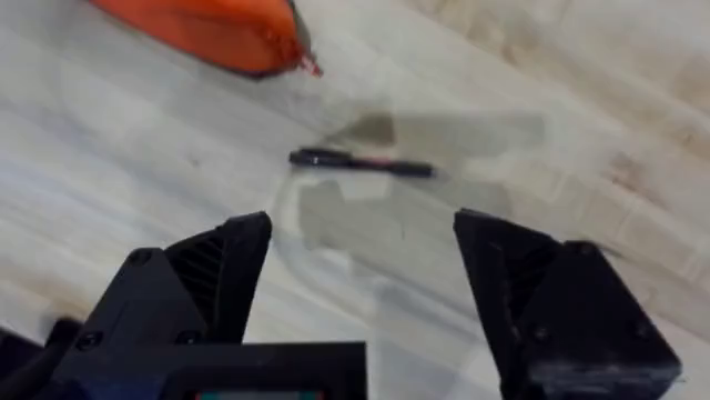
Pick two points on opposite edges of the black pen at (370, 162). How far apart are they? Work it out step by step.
True span ≈ 12.8 cm
Endpoints: (290, 155), (434, 169)
Span in pixels = √((434 − 290)² + (169 − 155)²) = 145 px
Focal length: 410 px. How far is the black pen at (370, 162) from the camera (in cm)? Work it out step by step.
Distance = focal length × true span ÷ span in pixels = 410 × 12.8 ÷ 145 = 36.2 cm
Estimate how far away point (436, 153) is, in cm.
36.7
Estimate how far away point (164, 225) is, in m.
0.377
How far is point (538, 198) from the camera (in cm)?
37.3
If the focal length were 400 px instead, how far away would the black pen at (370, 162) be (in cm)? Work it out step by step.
Distance = focal length × true span ÷ span in pixels = 400 × 12.8 ÷ 145 = 35.3 cm
